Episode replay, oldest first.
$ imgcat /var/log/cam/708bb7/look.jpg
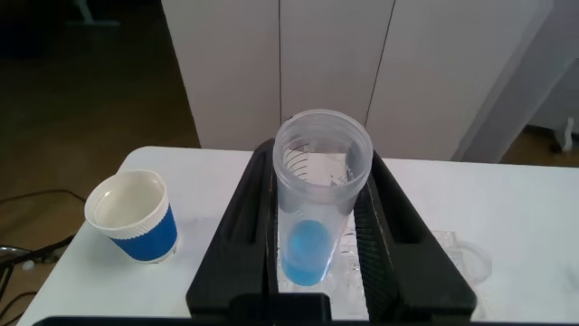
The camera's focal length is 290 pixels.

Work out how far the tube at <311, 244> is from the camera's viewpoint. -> approx. 0.115 m
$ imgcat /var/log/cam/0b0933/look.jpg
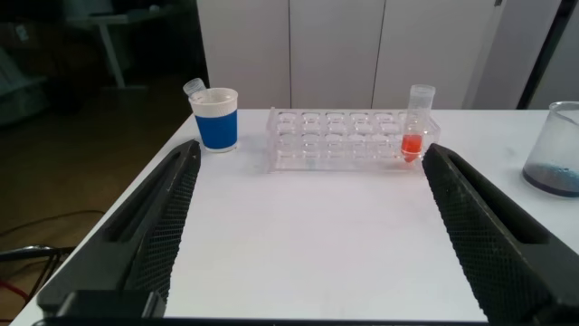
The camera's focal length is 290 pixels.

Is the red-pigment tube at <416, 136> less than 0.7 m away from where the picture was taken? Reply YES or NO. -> YES
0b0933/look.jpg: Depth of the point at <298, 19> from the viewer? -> approx. 1.268 m
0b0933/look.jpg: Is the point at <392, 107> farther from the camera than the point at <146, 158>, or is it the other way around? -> the point at <146, 158>
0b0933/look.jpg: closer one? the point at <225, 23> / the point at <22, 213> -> the point at <225, 23>
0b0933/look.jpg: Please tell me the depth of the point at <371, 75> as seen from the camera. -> approx. 1.354 m
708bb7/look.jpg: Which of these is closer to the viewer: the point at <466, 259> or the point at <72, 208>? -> the point at <466, 259>
